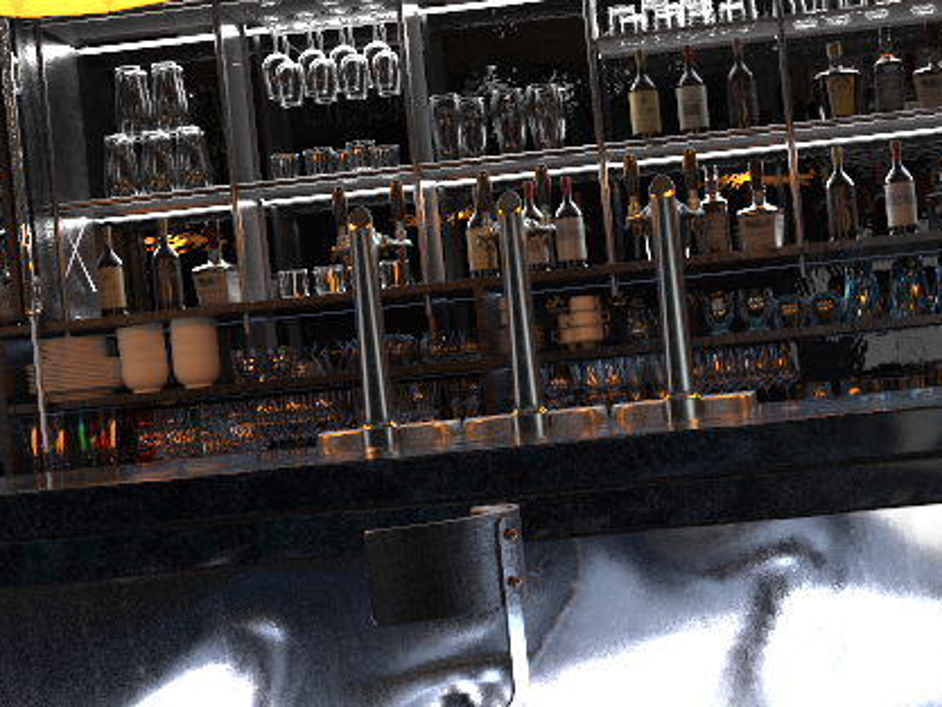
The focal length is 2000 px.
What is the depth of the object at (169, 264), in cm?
628.3
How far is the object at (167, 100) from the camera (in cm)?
629.2
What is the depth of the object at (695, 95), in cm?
615.9
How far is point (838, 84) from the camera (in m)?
6.035
